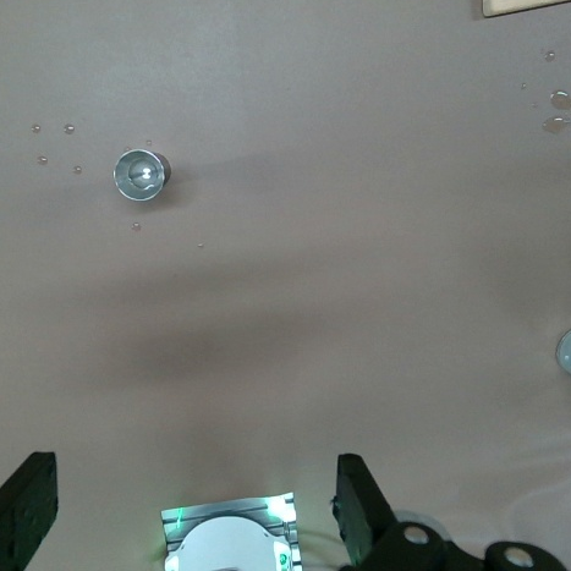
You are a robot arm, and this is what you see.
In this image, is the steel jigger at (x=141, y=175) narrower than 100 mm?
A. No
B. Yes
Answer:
B.
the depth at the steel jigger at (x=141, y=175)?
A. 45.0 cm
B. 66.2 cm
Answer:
A.
